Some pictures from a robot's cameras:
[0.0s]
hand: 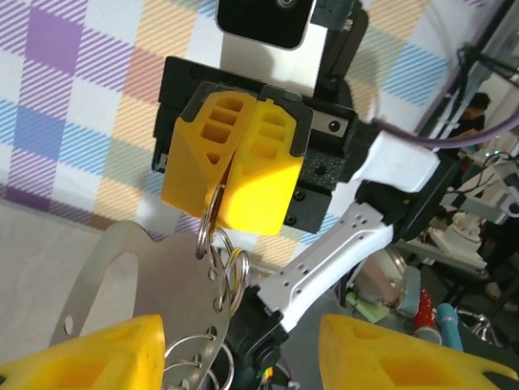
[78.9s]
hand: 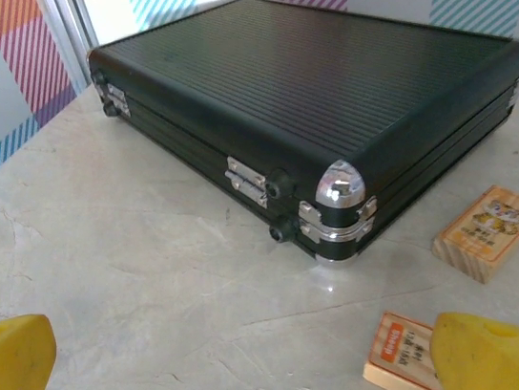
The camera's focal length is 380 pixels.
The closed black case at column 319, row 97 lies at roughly 21.9 centimetres from the camera.
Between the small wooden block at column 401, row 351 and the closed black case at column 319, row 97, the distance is 13.8 centimetres.
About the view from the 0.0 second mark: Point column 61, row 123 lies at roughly 68.6 centimetres from the camera.
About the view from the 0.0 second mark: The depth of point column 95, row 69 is 64.9 centimetres.
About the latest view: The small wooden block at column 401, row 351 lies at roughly 15.6 centimetres from the camera.
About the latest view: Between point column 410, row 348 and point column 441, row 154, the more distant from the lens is point column 441, row 154.
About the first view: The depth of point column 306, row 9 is 15.9 centimetres.
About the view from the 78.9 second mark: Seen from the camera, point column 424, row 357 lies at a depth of 15.4 centimetres.
